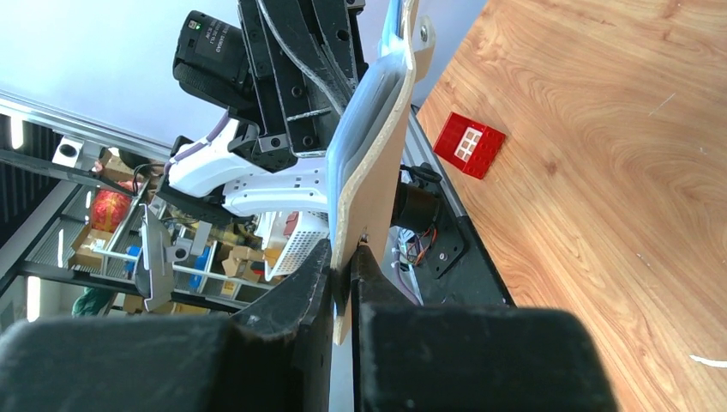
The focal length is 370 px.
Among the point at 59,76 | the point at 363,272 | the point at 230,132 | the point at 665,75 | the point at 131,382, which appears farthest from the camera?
the point at 59,76

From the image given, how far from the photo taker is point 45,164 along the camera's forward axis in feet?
2.27

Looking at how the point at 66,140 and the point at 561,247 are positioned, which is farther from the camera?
the point at 66,140

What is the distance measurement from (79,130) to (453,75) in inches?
28.04

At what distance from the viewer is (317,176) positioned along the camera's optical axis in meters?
0.50

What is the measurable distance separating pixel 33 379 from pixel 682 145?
37.1 centimetres

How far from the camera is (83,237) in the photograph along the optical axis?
4082mm

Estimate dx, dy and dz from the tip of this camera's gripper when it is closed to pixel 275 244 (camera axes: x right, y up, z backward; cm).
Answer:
(-21.7, -8.9, -82.7)

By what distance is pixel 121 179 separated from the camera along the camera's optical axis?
76.5cm

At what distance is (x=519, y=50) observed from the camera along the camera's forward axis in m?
0.48

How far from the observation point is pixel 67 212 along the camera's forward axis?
13.735ft

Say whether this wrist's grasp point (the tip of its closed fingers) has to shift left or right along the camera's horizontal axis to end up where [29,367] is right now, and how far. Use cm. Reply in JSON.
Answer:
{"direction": "left", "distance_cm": 2.2}

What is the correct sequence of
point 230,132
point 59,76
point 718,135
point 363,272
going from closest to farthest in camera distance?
point 363,272, point 718,135, point 230,132, point 59,76

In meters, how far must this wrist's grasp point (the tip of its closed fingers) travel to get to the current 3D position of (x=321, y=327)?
0.07

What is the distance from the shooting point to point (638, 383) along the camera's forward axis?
10.17 inches

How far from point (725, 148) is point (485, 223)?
8.94 inches

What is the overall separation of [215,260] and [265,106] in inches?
174.57

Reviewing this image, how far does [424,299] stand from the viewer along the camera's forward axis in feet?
1.66

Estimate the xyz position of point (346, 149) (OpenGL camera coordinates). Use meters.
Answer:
(-0.004, 0.017, -0.117)

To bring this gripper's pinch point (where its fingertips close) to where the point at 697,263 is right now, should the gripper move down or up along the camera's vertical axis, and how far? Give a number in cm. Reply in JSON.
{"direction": "down", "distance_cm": 2.2}

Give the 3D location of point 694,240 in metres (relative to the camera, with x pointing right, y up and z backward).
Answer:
(0.232, -0.026, -0.252)

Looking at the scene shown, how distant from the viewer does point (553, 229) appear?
0.36 m

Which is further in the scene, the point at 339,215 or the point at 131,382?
the point at 339,215

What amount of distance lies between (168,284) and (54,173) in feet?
1.03

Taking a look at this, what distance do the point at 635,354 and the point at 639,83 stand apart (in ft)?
0.75

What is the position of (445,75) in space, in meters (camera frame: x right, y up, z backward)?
(0.151, 0.226, -0.649)

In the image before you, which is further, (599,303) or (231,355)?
(599,303)
